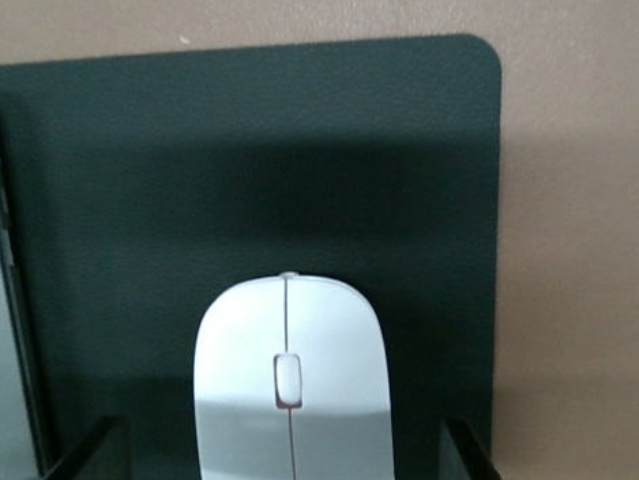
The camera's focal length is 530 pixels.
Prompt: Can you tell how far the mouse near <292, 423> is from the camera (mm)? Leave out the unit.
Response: 161

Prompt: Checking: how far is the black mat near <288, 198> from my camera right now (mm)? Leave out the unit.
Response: 154

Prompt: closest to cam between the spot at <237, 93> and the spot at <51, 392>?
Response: spot at <237, 93>

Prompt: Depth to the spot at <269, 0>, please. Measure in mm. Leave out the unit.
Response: 142

